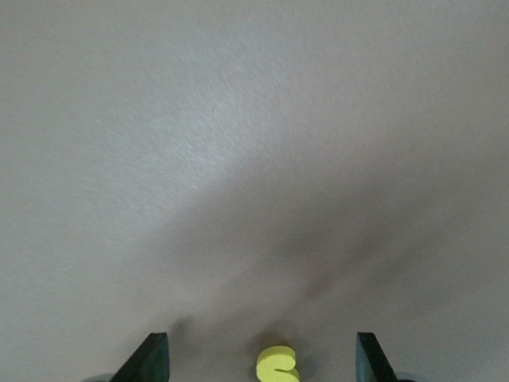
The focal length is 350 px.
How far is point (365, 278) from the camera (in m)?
0.17
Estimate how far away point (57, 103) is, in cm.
15.7
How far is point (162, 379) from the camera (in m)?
0.15
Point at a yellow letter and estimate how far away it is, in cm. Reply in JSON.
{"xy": [278, 376], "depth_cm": 16.3}
